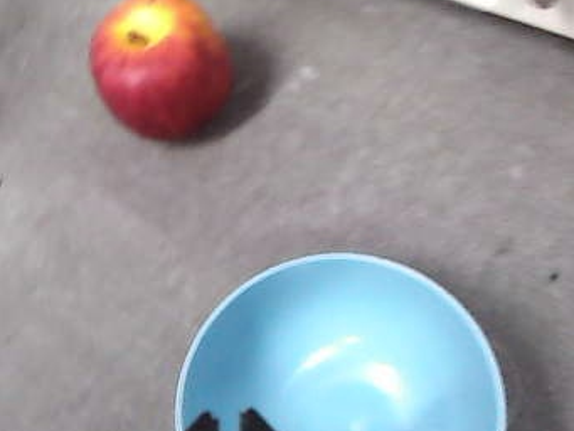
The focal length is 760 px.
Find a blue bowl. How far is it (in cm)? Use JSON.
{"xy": [364, 362], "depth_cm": 32.9}
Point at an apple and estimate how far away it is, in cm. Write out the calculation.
Location: (157, 53)
Opposite edges: (109, 13), (212, 115)
Apparent size = √((212 - 109)² + (115 - 13)²) = 145 px
Physical size ≈ 7.5 cm
Distance = focal length × physical size / apparent size = 760 × 7.5 / 145 = 39.3 cm
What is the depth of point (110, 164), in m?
0.429
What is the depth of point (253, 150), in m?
0.407
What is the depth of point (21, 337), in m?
0.394
